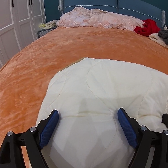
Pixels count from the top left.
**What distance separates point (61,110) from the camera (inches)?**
Around 4.4 in.

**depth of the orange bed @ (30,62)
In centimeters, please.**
Around 33.2 cm.

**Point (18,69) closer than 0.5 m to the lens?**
Yes.

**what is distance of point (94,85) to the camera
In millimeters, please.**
Around 130 mm.

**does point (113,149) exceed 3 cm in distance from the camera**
Yes.

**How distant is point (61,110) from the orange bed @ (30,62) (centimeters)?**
Around 32.7 cm.

